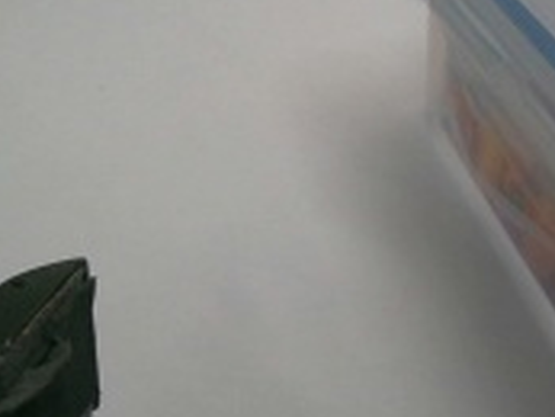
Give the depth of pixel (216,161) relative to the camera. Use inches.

9 inches

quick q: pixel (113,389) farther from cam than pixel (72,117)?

no

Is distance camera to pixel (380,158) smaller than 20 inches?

yes

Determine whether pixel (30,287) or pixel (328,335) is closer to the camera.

pixel (30,287)

